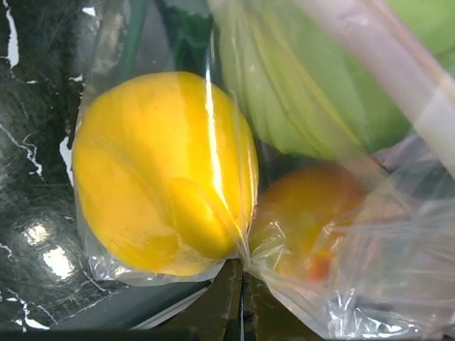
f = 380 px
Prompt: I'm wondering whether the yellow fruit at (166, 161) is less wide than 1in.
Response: No

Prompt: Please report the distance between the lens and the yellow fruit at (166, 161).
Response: 12.0cm

